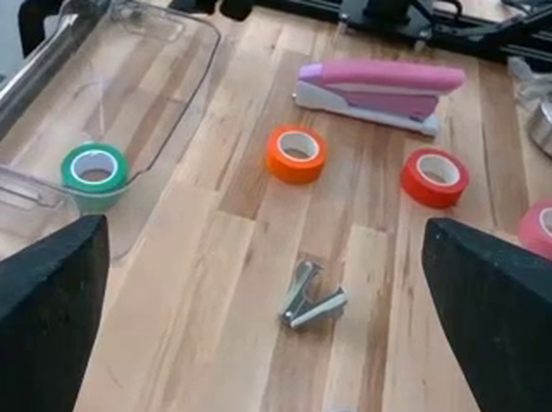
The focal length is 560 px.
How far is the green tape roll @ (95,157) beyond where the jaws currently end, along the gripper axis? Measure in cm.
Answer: 40.5 centimetres
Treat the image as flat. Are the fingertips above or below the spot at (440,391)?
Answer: above
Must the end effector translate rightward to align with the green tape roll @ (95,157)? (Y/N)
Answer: N
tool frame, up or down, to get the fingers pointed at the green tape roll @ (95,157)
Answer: down
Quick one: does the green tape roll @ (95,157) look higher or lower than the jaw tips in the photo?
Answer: higher
